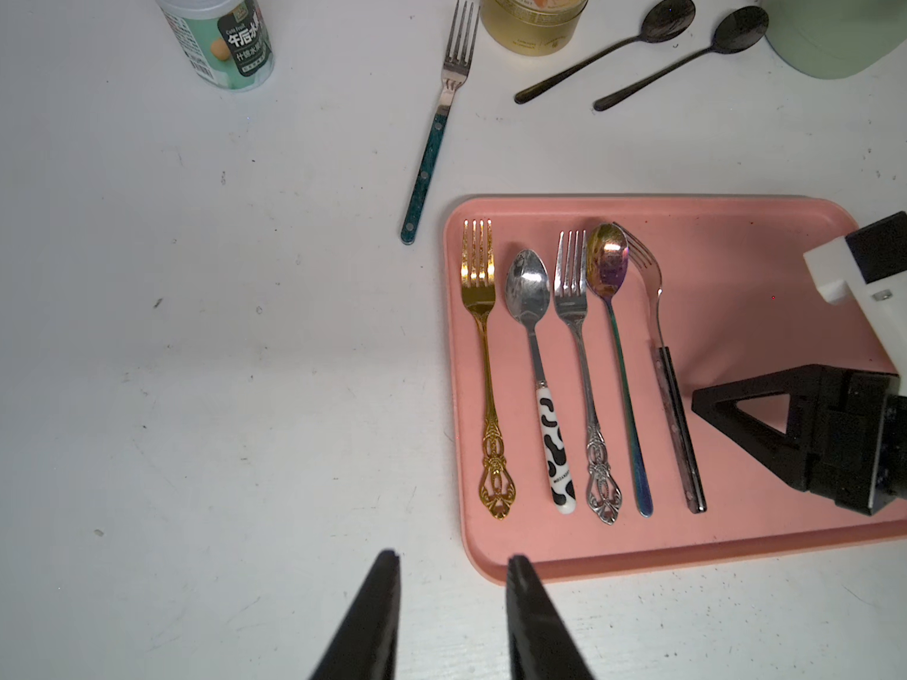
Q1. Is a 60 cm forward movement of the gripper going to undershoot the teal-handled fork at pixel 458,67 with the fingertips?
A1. no

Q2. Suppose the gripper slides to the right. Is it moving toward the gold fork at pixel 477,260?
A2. yes

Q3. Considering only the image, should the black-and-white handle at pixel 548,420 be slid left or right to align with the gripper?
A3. left

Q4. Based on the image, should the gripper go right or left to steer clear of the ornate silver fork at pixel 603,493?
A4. left

